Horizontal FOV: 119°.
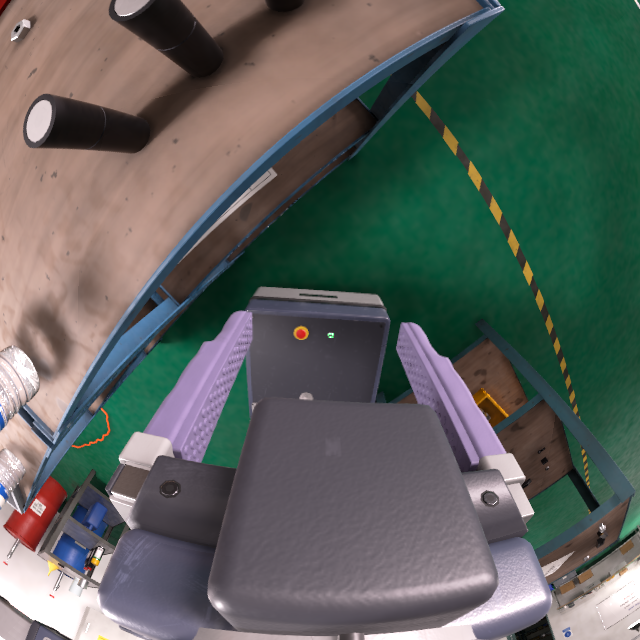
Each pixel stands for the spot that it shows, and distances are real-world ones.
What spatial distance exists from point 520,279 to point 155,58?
1459 mm

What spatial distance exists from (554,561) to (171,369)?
1.705 metres

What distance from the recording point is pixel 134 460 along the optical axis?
6.3 cm

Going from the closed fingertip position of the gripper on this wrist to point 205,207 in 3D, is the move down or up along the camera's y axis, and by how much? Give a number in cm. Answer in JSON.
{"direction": "up", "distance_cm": 7.5}

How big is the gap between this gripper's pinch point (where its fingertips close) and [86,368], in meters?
0.225

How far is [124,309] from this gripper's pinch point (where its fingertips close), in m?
0.153

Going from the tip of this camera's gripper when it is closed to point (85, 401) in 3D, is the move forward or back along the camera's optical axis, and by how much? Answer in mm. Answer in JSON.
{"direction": "forward", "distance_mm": 140}

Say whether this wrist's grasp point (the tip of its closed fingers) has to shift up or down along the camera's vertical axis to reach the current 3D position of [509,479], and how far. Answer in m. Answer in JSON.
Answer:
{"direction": "down", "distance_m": 0.038}

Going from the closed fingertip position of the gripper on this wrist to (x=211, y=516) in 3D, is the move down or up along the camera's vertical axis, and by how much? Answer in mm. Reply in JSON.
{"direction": "down", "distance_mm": 31}

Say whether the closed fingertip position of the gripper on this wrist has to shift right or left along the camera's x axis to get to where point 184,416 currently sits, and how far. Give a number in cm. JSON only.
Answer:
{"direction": "left", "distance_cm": 4.5}

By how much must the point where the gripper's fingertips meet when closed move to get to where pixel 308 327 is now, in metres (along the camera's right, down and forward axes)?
(-0.041, 0.018, 0.829)

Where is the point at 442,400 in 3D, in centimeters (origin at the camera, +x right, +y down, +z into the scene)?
(4.4, 2.9, 10.2)

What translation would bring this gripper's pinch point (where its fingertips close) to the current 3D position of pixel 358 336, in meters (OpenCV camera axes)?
(0.123, 0.048, 0.840)

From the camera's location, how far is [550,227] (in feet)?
3.533

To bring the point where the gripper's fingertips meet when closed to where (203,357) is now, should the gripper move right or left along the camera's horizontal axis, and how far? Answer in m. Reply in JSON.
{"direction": "left", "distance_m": 0.050}

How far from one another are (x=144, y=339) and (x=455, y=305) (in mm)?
1173

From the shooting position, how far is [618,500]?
37.9 centimetres

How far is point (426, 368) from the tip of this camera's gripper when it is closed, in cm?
6.3

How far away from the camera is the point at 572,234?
1.080 meters

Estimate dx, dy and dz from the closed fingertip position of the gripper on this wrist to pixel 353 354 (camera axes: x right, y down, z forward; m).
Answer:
(0.110, 0.111, 0.868)
